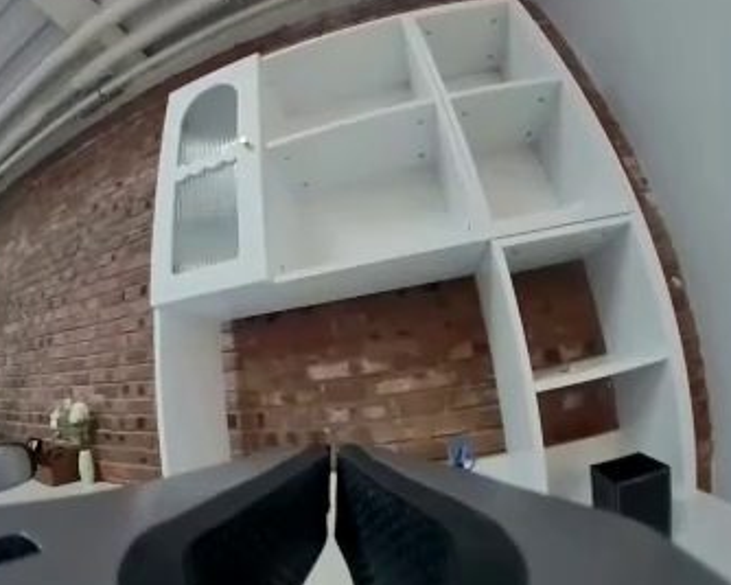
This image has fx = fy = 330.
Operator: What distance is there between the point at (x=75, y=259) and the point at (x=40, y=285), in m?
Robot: 0.320
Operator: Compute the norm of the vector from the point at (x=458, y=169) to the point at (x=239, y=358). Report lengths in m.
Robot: 0.753
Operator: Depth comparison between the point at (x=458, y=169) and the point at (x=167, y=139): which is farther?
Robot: point at (x=167, y=139)
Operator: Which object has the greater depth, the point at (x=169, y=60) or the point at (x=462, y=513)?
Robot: point at (x=169, y=60)
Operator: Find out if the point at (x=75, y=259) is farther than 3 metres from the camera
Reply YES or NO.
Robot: NO.
